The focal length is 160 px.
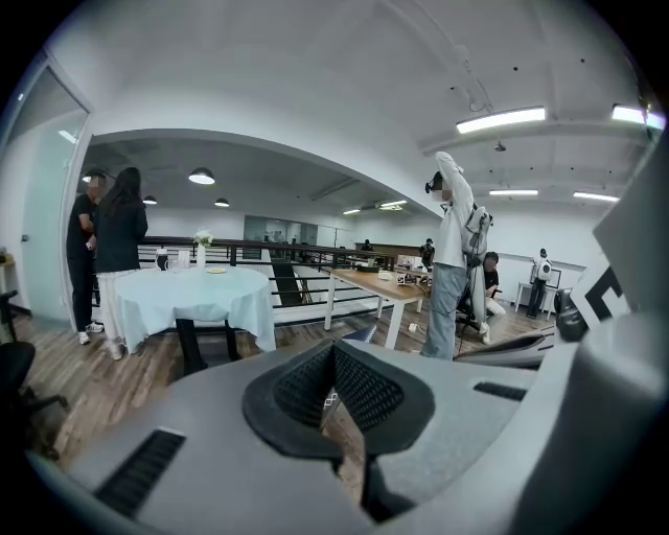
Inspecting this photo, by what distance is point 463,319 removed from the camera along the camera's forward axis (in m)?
2.11

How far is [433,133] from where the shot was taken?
7.743ft

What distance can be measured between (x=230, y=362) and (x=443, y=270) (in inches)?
72.68

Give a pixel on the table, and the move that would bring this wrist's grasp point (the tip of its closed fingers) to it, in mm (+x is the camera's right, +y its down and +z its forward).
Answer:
(193, 298), offset (-593, 83, 424)

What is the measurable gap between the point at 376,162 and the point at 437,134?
70.42 inches

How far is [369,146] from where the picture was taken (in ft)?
7.14

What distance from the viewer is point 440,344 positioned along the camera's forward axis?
0.99 metres

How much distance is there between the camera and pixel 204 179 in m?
2.28

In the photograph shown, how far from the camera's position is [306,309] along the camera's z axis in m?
2.16

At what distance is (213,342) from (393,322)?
1.66m

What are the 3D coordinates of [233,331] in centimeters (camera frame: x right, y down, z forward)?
(-81.4, 54.4, 112.4)

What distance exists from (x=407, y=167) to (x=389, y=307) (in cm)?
286.4

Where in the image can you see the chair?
(15,378)

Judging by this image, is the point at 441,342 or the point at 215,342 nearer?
the point at 441,342

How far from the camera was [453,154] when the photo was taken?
8.828 ft

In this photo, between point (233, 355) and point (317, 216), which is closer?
point (233, 355)

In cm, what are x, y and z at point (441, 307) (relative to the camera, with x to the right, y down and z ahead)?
(80.5, 30.7, 100.5)

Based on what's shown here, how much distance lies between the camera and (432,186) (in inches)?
43.42

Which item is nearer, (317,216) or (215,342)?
(215,342)
